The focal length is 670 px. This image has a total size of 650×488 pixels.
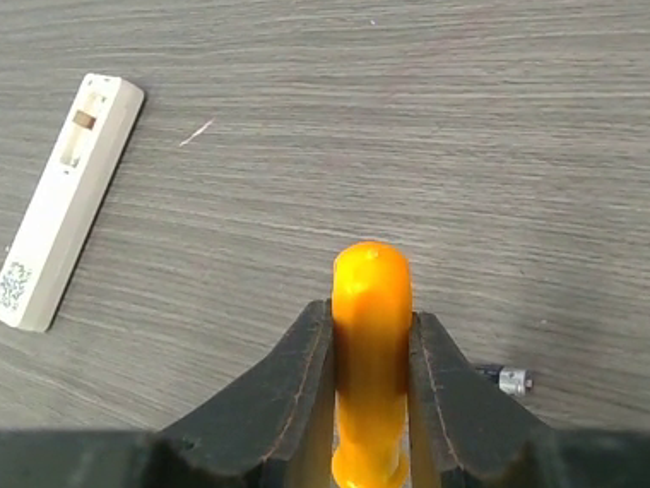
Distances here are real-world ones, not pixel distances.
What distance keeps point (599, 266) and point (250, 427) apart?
0.18 m

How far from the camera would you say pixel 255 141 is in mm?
340

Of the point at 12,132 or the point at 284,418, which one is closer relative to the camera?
the point at 284,418

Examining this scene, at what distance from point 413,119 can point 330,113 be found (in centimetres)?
4.5

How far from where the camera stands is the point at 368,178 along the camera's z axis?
0.29 metres

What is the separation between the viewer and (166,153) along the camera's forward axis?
376mm

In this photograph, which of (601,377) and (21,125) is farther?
(21,125)

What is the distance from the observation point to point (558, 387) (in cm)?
22.4

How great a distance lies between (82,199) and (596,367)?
0.29m

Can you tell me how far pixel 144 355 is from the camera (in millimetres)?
340

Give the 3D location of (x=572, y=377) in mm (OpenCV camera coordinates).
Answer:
(85, 46, 222)

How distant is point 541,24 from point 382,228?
10.7cm

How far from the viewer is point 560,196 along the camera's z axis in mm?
243

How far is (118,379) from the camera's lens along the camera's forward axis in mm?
345

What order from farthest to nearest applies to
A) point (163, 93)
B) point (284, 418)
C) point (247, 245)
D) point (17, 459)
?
1. point (163, 93)
2. point (247, 245)
3. point (284, 418)
4. point (17, 459)

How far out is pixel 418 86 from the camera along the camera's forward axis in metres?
0.29

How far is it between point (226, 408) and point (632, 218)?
0.18 meters

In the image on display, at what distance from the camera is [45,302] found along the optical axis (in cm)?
38.0

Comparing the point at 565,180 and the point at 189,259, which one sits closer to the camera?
the point at 565,180

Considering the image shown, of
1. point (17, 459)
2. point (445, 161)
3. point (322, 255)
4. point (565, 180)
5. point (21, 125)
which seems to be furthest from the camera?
point (21, 125)

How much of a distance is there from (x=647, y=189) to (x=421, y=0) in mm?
141

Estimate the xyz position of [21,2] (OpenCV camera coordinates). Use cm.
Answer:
(-22.8, -18.2, 52.3)

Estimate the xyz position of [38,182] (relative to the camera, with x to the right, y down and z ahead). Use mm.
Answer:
(-180, -39, 438)
